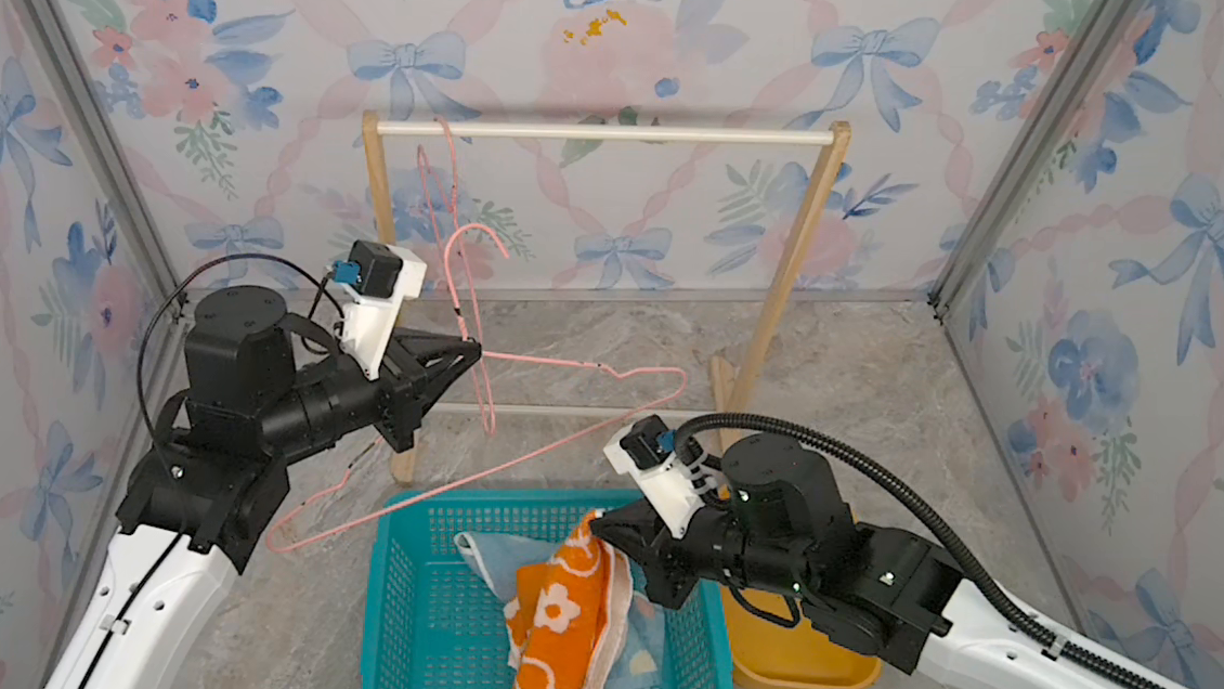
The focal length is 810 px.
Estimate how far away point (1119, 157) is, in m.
0.930
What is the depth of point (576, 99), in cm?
102.2
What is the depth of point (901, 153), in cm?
106.1
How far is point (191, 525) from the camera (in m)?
0.480
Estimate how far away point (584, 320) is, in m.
1.211
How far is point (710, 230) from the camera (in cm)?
118.5
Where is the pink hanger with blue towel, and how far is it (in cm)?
(438, 203), 114.3 cm
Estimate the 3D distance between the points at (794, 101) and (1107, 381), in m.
0.494
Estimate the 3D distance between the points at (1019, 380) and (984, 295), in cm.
15.0
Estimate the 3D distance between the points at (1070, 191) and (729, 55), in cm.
45.8
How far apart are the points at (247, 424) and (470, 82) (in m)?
0.637
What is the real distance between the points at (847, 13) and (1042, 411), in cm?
56.8
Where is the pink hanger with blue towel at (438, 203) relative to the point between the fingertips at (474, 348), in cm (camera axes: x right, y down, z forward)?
-7.4, -22.4, 48.3
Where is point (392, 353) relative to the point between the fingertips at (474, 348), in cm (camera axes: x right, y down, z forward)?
-5.7, 0.7, -7.1
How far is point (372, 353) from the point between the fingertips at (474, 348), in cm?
11.0
